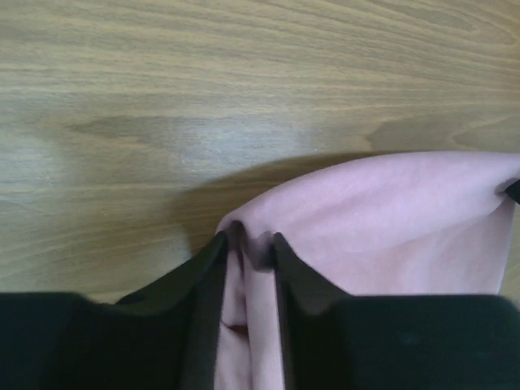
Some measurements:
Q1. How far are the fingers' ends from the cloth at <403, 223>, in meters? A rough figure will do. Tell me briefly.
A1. Estimated at 0.14 metres.

